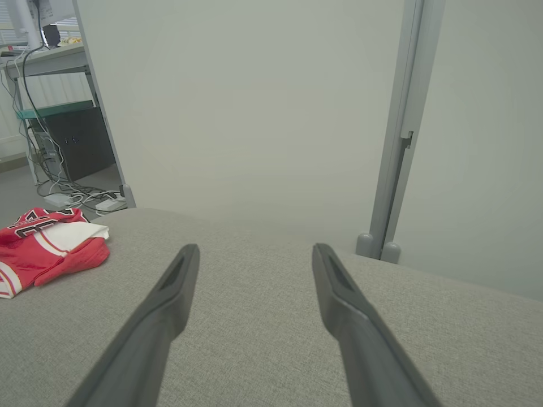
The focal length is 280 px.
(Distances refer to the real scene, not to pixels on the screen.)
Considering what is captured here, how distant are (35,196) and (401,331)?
2.437 meters

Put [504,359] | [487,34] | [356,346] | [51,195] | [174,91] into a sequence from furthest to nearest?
[51,195]
[174,91]
[487,34]
[504,359]
[356,346]

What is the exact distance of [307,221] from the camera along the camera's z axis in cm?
82.0

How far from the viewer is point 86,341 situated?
0.915 feet

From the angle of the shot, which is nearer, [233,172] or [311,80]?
[311,80]

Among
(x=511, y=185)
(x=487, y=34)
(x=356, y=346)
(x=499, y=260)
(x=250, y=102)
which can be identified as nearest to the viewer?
(x=356, y=346)

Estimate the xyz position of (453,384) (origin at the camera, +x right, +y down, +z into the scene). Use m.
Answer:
(0.160, 0.159, 0.240)

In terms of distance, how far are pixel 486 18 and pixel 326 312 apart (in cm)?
62.0

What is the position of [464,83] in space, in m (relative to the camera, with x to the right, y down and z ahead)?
(0.342, -0.213, 0.532)

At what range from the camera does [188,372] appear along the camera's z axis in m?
0.246

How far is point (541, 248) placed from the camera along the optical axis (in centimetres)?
55.6

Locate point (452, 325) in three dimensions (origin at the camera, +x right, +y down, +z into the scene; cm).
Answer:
(19.8, 13.4, 30.7)

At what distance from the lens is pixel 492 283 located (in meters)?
0.620

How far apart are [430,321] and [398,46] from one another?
0.510 meters

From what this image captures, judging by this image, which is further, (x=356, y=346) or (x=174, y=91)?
(x=174, y=91)

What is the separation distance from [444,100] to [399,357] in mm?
614

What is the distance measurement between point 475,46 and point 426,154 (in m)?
0.194

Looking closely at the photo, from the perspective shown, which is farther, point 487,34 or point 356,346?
point 487,34

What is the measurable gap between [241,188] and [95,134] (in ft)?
5.947

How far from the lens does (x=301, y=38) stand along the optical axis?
65.0 cm

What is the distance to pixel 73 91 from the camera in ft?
7.849

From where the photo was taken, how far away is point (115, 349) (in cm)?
5.7

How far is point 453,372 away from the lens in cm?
25.1
